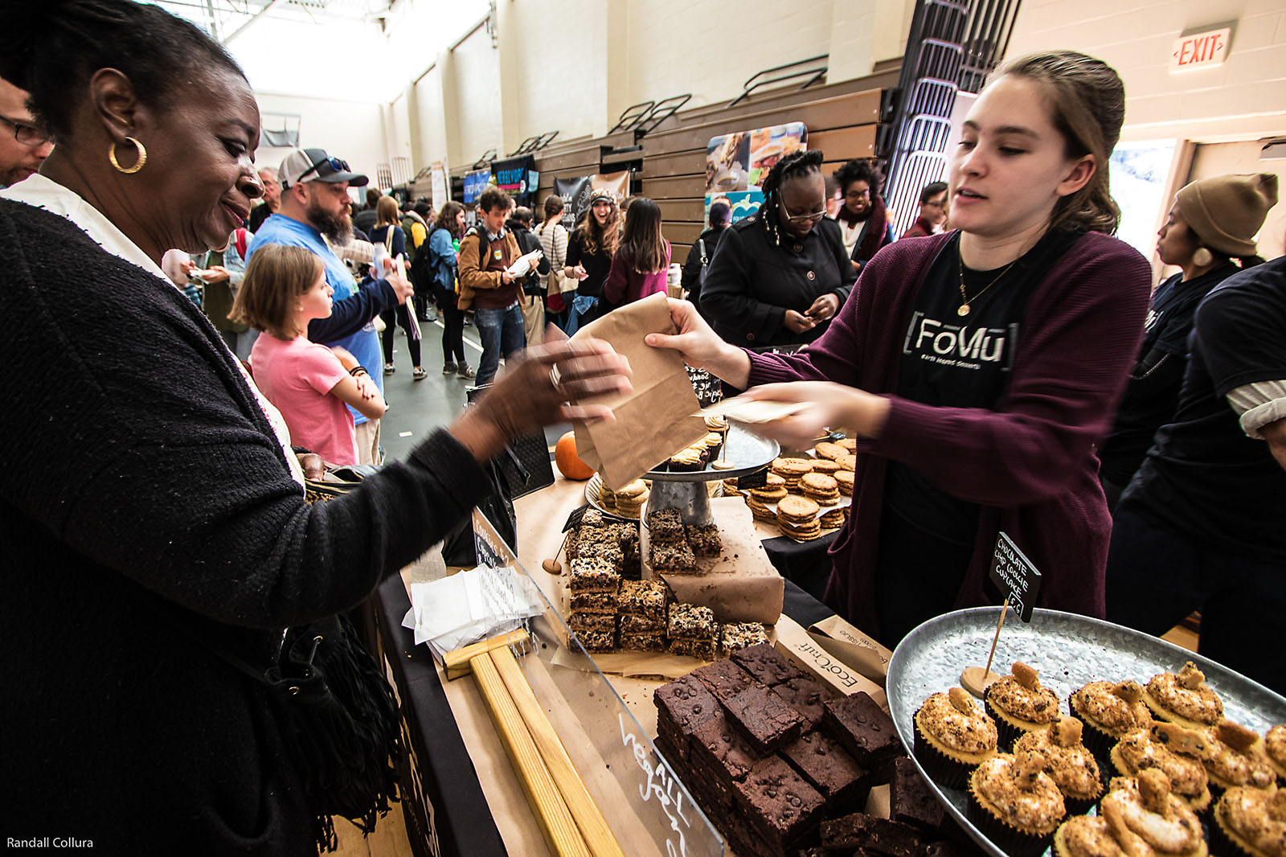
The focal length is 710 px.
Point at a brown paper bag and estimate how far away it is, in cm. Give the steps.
Position in the image: (647, 403)
Endpoints: (632, 480), (649, 295)
Apparent span = √((649 - 632)² + (480 - 295)²) = 186 px
Actual span ≈ 21.4 cm
Depth = focal length × actual span / apparent span = 710 × 21.4 / 186 = 81.7 cm
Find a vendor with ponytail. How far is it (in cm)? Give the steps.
Position in the image: (976, 360)
Endpoints: (884, 638), (1074, 57)
Apparent span = √((1074 - 884)² + (638 - 57)²) = 611 px
Actual span ≈ 77.3 cm
Depth = focal length × actual span / apparent span = 710 × 77.3 / 611 = 89.8 cm
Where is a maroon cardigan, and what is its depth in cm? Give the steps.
Position in the image: (997, 441)
Endpoints: (858, 623), (1109, 237)
Apparent span = √((1109 - 858)² + (623 - 237)²) = 460 px
Actual span ≈ 54.1 cm
Depth = focal length × actual span / apparent span = 710 × 54.1 / 460 = 83.5 cm
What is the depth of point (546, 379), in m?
0.664
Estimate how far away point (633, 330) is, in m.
0.836
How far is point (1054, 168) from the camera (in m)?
0.850
